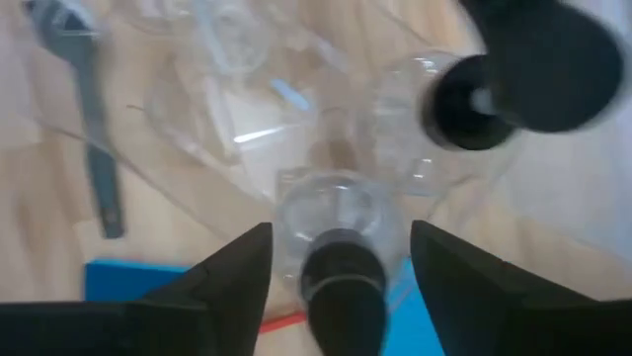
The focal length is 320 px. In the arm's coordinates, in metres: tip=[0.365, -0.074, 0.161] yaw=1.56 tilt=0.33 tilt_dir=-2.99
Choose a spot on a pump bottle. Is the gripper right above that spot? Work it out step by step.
Pump bottle: at (341, 259)
Spot straight below the gripper: (344, 234)
Error right in the picture ≈ -0.001 m
Error up in the picture ≈ -0.004 m
Picture right, in the arm's axes = (cos(yaw), sin(yaw)) = (cos(1.56), sin(1.56)) = (0.011, 1.000)
Picture up, in the arm's axes = (-sin(yaw), cos(yaw)) = (-1.000, 0.011)
Move = error right × picture right + error up × picture up = -0.001 × (0.011, 1.000) + (-0.004) × (-1.000, 0.011) = (0.004, -0.001) m
Goal = tip + move = (0.365, -0.074) + (0.004, -0.001) = (0.369, -0.075) m
Length of the move = √(0.004² + (-0.001)²) = 0.004 m
Lined up (within 0.02 m)? 0.004 < 0.02, so yes
